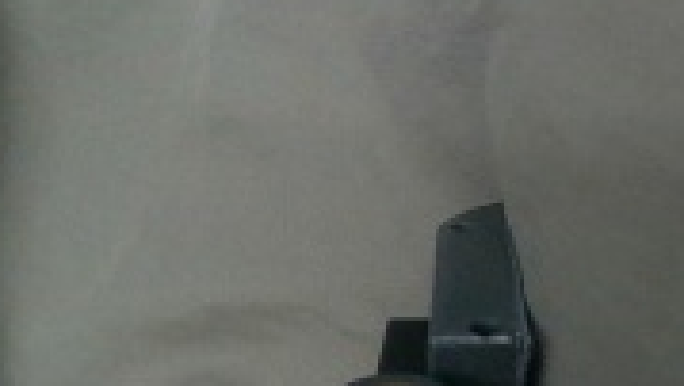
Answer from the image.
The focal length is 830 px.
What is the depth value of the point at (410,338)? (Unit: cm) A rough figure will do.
About 8 cm.
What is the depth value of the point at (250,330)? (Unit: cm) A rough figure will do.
About 13 cm.
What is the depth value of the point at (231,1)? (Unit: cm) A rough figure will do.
About 15 cm.
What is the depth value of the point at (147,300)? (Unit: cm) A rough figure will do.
About 15 cm.
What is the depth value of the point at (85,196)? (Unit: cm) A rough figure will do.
About 16 cm.
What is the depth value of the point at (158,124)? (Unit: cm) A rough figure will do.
About 16 cm.
